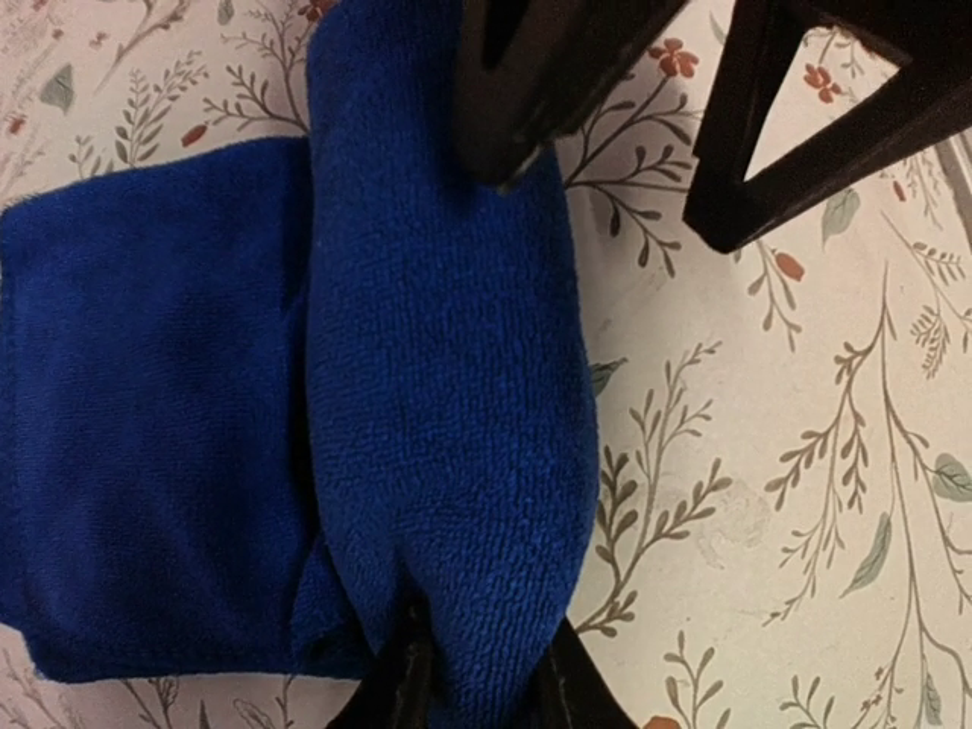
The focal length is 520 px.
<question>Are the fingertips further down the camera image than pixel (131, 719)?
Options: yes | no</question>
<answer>no</answer>
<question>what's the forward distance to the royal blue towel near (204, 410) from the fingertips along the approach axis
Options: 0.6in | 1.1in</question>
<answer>1.1in</answer>
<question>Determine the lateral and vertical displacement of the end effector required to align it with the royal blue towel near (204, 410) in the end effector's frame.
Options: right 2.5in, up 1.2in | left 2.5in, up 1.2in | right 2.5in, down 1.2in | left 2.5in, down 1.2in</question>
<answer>left 2.5in, up 1.2in</answer>
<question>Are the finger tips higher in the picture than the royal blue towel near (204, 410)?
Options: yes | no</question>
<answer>no</answer>
